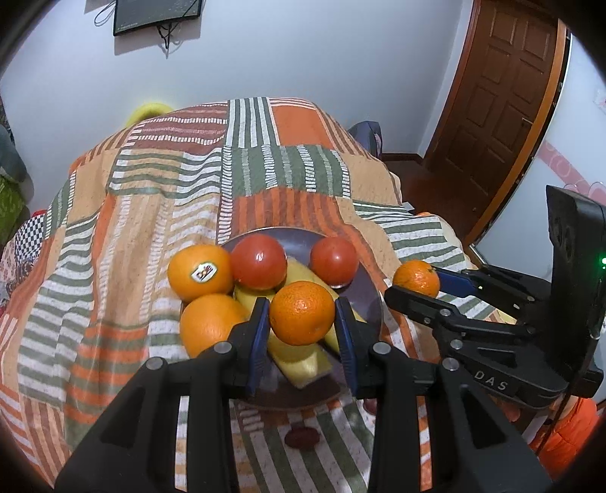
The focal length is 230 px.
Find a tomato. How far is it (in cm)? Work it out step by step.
Location: (260, 264)
Endpoints: (256, 233), (261, 289)
Span in the image = √((261 − 256)² + (289 − 233)²) = 56 px
Actual span ≈ 4.6 cm
Distance = focal length × actual span ÷ span in the image = 230 × 4.6 ÷ 56 = 18.9 cm
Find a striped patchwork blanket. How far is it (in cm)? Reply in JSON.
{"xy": [337, 187], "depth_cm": 38.0}
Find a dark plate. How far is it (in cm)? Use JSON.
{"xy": [276, 392], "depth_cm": 16.3}
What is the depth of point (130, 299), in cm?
20.0
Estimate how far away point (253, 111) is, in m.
0.460
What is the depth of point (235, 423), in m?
0.144
